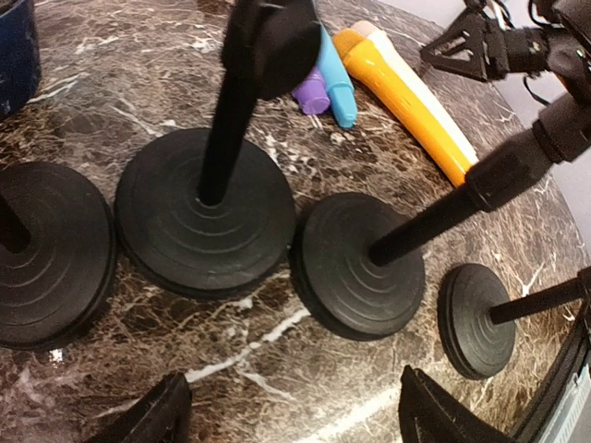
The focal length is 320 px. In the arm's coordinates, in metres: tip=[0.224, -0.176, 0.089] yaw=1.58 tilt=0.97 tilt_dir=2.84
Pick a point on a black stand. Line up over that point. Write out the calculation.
Black stand: at (58, 253)
Going straight down, the gripper lands at: (236, 384)
Error right in the image ~ -0.104 m
Error up in the image ~ 0.054 m
Image right, in the arm's axes = (cos(yaw), sin(yaw)) = (cos(1.58), sin(1.58)) = (-0.009, 1.000)
Image up, in the arm's axes = (-sin(yaw), cos(yaw)) = (-1.000, -0.009)
Move = error right * image right + error up * image up = -0.104 * (-0.009, 1.000) + 0.054 * (-1.000, -0.009) = (-0.053, -0.104) m
Target = tip + move = (0.224, -0.176) + (-0.053, -0.104) = (0.171, -0.280) m
Length of the move = sqrt((-0.053)**2 + (-0.104)**2) = 0.117 m
Lined up to begin with (within 0.02 m)? 0.117 >= 0.02, so no
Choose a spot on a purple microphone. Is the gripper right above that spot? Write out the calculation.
Purple microphone: at (312, 99)
Going straight down, the gripper lands at: (236, 384)
Error right in the image ~ 0.046 m
Error up in the image ~ 0.215 m
Image right, in the arm's axes = (cos(yaw), sin(yaw)) = (cos(1.58), sin(1.58)) = (-0.009, 1.000)
Image up, in the arm's axes = (-sin(yaw), cos(yaw)) = (-1.000, -0.009)
Move = error right * image right + error up * image up = 0.046 * (-0.009, 1.000) + 0.215 * (-1.000, -0.009) = (-0.215, 0.044) m
Target = tip + move = (0.224, -0.176) + (-0.215, 0.044) = (0.009, -0.132) m
Length of the move = sqrt((-0.215)**2 + 0.044**2) = 0.219 m
Lined up (within 0.02 m)? 0.219 >= 0.02, so no
